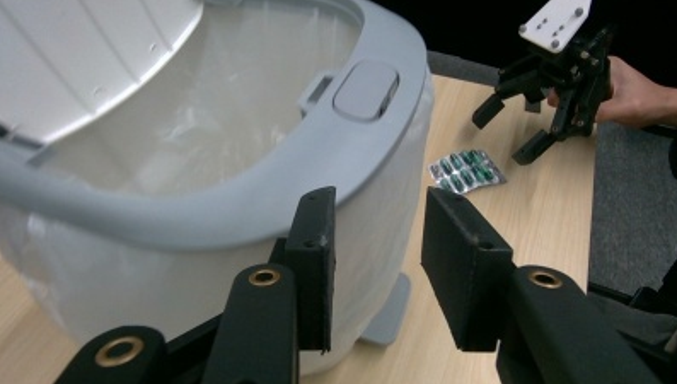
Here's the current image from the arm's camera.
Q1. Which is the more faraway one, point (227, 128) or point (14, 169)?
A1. Point (227, 128)

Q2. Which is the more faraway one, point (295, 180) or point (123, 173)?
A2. Point (123, 173)

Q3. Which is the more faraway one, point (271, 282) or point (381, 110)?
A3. Point (381, 110)

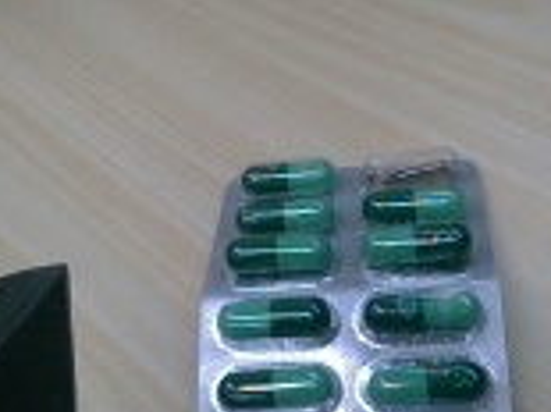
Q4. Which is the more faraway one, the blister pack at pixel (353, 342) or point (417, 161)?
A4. Point (417, 161)

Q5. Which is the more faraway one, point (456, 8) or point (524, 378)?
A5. Point (456, 8)

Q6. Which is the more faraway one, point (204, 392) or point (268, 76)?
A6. Point (268, 76)

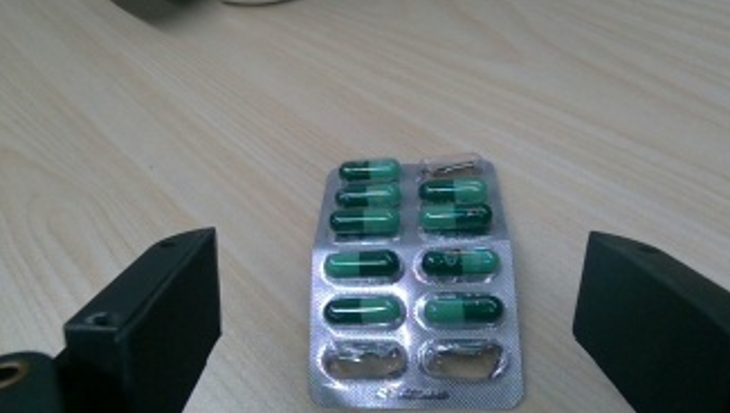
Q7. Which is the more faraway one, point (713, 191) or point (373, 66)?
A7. Point (373, 66)

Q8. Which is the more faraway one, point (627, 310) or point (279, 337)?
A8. Point (279, 337)

